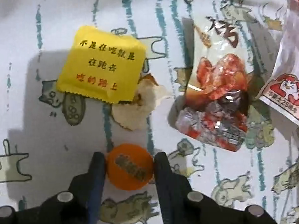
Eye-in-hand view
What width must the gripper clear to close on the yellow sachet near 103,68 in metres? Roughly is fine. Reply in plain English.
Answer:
Just about 0.06 m.
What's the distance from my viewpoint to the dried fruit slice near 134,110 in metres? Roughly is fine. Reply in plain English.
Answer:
The camera is 0.15 m from the dried fruit slice near 134,110.
